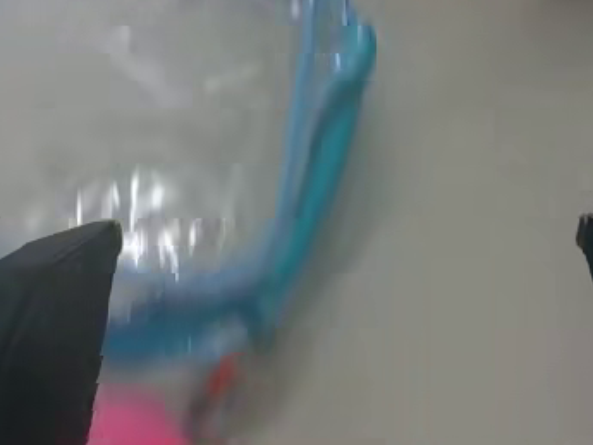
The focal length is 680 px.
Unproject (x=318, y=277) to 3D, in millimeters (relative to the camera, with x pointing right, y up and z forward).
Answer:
(6, -15, 184)

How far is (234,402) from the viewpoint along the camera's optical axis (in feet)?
0.513

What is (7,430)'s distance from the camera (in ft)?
0.208

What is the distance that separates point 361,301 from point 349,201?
0.037m

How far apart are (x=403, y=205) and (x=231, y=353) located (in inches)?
2.86

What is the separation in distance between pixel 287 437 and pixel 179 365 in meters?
0.031

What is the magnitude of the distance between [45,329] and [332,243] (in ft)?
0.412

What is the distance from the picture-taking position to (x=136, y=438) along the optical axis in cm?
14.8

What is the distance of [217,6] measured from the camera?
11.37 inches

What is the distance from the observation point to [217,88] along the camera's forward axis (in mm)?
246

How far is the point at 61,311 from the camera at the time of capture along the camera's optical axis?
7.7cm

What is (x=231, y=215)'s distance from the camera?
199 millimetres

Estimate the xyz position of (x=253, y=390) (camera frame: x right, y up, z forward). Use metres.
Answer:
(-0.010, -0.039, 0.159)

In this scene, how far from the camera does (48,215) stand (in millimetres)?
198

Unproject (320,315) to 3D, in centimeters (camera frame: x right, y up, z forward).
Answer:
(0.6, -2.4, 17.5)

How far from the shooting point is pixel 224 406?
0.156 m
